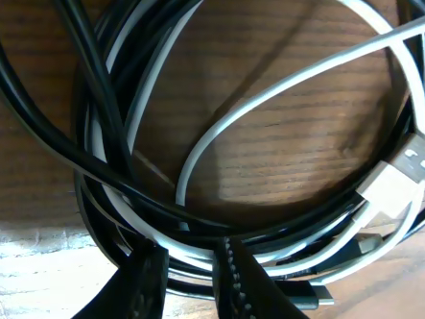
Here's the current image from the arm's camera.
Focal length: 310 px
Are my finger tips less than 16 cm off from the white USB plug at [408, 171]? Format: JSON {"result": true}
